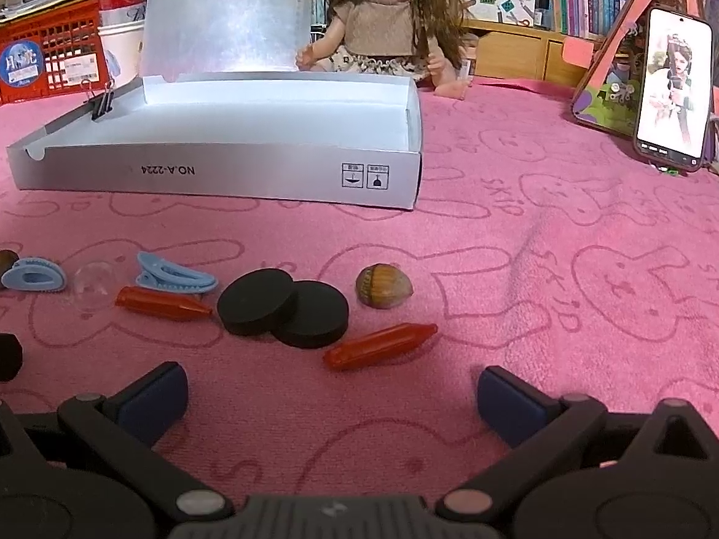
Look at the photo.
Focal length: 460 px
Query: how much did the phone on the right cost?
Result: Can't tell the phone's price from a photo.
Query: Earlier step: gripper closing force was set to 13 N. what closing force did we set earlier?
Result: It was set to 13 N.
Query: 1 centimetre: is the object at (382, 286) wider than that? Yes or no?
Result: Yes.
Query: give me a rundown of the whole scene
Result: A pink blanket with rabbit outlines covers the surface, with small items like black discs, blue clips and reddish-orange tapered pieces spread in front of the gripper. Behind them is an open white box, and further back are a doll, an orange-red basket, books and a phone.
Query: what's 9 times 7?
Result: 63
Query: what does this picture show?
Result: A gripper's view of small loose objects on a pink blanket, with an open white box behind them.
